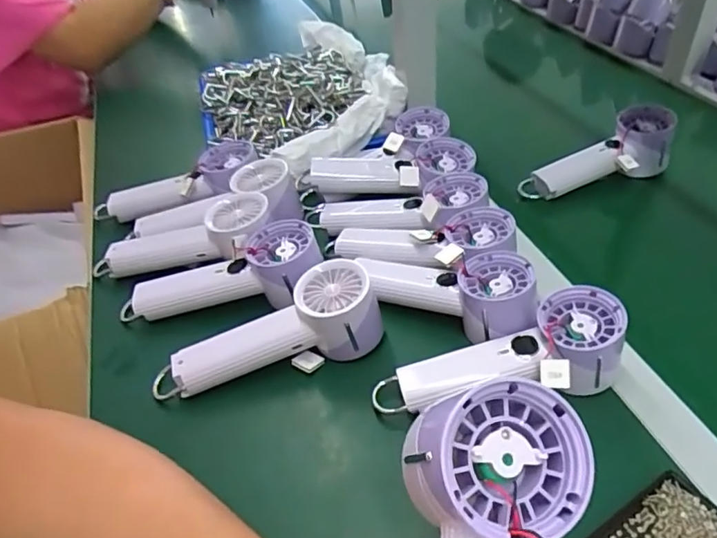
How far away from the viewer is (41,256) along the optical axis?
3.008 ft

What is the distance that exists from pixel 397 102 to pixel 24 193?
663 mm

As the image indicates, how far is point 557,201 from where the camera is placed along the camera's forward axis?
0.647 metres

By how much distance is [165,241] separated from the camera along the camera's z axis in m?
0.564

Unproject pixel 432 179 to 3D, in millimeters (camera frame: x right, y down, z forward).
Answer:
(77, -92, 566)

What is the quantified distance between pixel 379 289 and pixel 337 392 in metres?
0.104

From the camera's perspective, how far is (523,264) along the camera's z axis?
0.451 meters

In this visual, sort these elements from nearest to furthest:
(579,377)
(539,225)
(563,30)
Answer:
(579,377), (539,225), (563,30)

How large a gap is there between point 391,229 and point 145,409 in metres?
0.278

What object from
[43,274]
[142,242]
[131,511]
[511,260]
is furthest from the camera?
[43,274]

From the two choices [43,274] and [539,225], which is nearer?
[539,225]

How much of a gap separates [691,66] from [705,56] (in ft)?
0.070

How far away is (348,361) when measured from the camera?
465 mm

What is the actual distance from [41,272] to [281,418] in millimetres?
649

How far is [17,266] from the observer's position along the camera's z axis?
2.967 feet

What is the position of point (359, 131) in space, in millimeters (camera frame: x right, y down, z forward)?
(2, -171, 695)

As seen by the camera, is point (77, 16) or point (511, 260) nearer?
point (511, 260)

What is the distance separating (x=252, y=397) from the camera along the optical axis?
445 mm

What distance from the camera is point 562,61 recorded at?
1153 millimetres

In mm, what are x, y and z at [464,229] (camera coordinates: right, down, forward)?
(100, -37, 510)

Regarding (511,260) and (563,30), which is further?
(563,30)

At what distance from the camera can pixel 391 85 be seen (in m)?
0.698

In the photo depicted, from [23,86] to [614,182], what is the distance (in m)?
0.951
